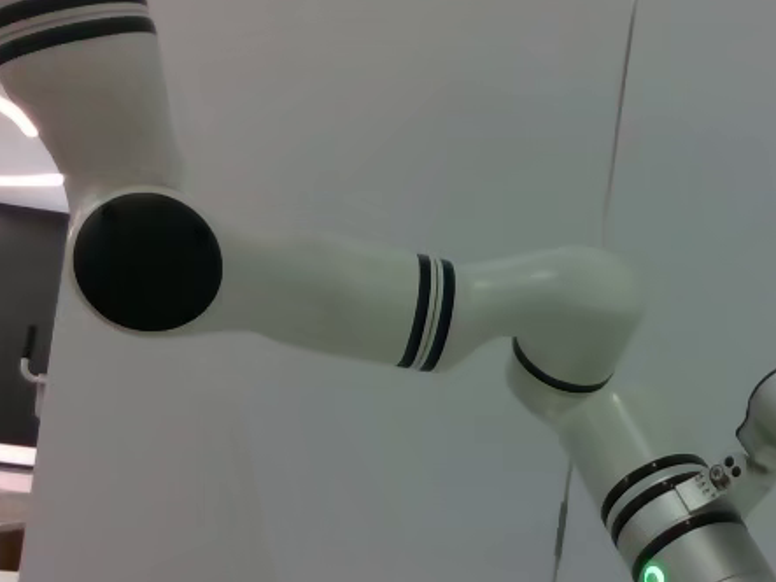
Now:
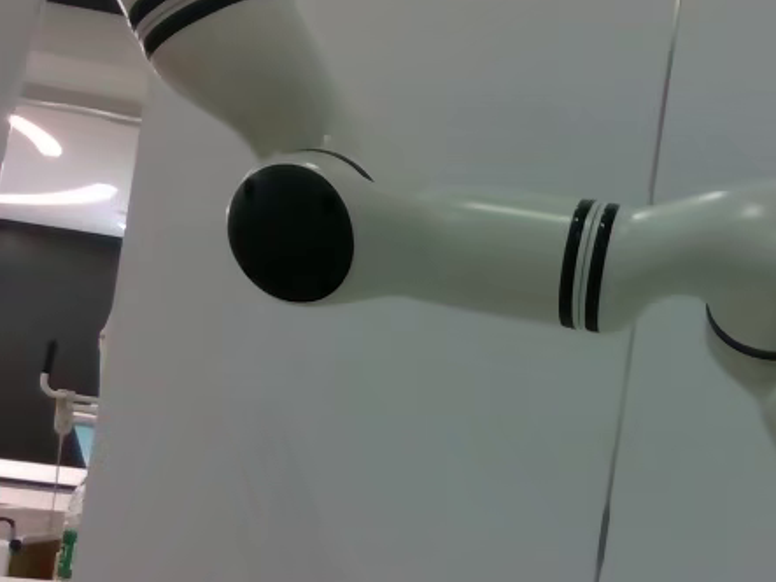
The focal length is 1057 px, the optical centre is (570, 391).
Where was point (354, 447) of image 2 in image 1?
[307, 444]
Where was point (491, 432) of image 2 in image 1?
[446, 428]
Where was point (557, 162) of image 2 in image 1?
[514, 154]
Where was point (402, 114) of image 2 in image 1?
[354, 106]
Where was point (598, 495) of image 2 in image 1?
[555, 491]
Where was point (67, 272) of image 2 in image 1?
[50, 255]
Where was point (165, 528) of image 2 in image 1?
[113, 526]
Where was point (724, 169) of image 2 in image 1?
[683, 162]
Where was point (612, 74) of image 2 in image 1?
[569, 65]
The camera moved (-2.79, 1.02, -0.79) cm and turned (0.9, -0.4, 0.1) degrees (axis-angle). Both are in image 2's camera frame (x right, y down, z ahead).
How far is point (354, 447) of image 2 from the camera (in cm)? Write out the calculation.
Match in image 1: (307, 444)
Lens distortion: small
With the camera's turn undone = (307, 444) rotated by (-0.9, 0.4, -0.1) degrees = (315, 461)
Shift in x = 315 - 354 = -39 px
Pixels from centre = 315 - 570 = -255 px
Depth = (focal length * move right - pixels from centre * move ahead) / shift = (1057 * (-2.79) - (-255) * (-0.79)) / (-39) = (-2949.03 - 201.45) / (-39) = -3150.48 / (-39) = 80.8 cm
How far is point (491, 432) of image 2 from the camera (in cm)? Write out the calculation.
Match in image 1: (446, 428)
Lens distortion: small
With the camera's turn undone = (446, 428) rotated by (-0.9, 0.4, -0.1) degrees = (453, 445)
Shift in x = 453 - 491 = -38 px
Pixels from centre = 453 - 570 = -117 px
Depth = (focal length * move right - pixels from centre * move ahead) / shift = (1057 * (-2.79) - (-117) * (-0.79)) / (-38) = (-2949.03 - 92.43) / (-38) = -3041.46 / (-38) = 80.0 cm
